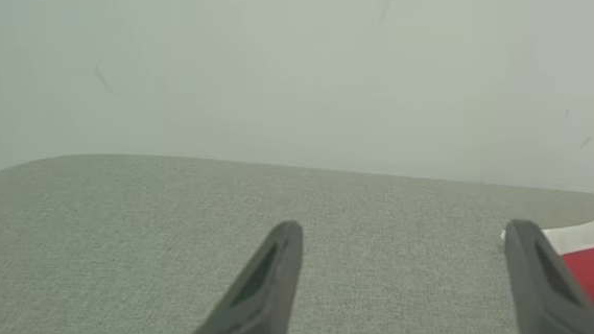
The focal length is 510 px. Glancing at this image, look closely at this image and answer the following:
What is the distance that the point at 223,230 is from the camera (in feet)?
1.199

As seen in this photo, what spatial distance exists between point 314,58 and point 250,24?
0.080 metres

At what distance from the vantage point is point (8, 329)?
0.926ft

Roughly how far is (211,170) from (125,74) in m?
0.249

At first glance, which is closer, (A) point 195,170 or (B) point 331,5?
(A) point 195,170

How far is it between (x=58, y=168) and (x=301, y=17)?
0.293 m

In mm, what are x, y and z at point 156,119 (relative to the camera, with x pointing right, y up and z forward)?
(-166, 55, 662)

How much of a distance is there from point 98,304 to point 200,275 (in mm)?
56

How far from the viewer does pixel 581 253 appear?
275mm

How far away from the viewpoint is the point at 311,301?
0.289 meters

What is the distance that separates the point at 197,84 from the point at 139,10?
97 millimetres

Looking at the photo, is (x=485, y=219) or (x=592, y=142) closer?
(x=485, y=219)

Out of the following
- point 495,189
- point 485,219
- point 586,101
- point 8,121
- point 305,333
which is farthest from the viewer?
point 8,121

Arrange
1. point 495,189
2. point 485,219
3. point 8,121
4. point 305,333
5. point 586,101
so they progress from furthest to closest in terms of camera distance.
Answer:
point 8,121
point 586,101
point 495,189
point 485,219
point 305,333

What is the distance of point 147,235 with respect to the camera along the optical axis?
1.185 ft

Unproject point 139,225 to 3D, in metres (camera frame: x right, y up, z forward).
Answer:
(-0.108, -0.042, 0.375)

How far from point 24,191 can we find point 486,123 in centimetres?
47.9

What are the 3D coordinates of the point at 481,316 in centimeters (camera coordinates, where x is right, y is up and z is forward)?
(10.5, -8.6, 26.9)

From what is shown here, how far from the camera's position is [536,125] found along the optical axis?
23.31 inches

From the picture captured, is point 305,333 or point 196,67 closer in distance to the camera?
point 305,333

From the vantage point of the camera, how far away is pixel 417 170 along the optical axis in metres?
0.635

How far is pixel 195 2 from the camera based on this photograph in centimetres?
60.9

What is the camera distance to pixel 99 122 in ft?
2.214
